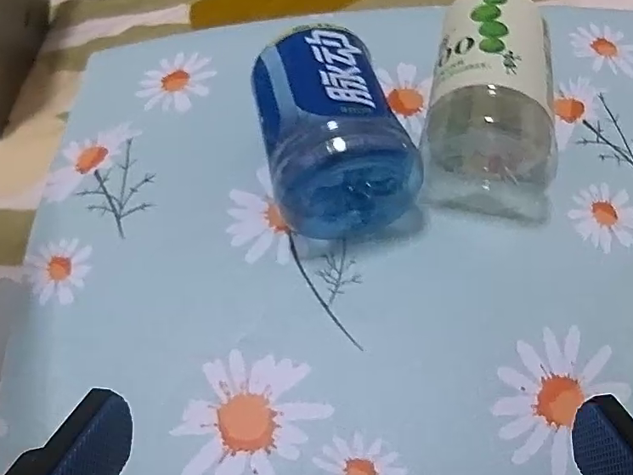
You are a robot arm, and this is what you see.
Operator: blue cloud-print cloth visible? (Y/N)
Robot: N
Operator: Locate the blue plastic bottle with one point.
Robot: (334, 138)
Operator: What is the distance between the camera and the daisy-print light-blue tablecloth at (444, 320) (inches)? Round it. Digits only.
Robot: 9
